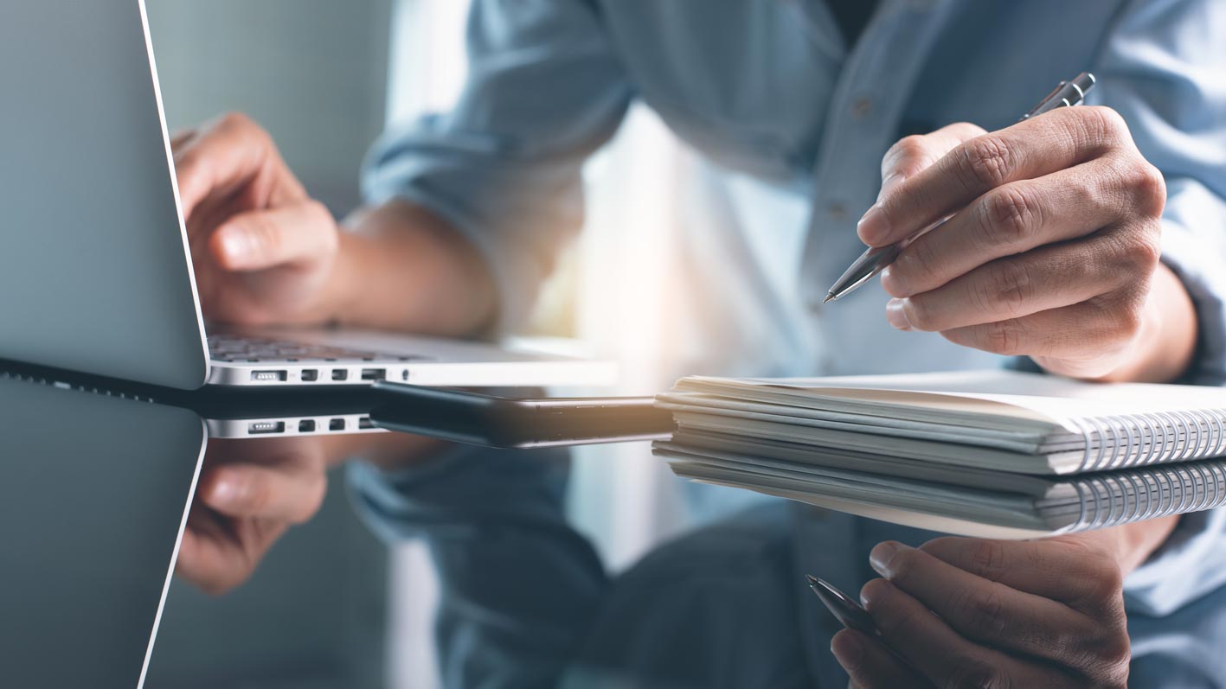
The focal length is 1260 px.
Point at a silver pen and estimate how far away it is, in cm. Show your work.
Pixel: (893, 251)
Edge pixels: (824, 303), (1089, 73)
Apparent size = √((1089 - 824)² + (303 - 73)²) = 351 px
Physical size ≈ 13.0 cm
Depth = focal length × physical size / apparent size = 1260 × 13.0 / 351 = 46.7 cm
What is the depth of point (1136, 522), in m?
0.41
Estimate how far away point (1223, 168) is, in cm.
68.9
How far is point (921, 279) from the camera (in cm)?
46.5
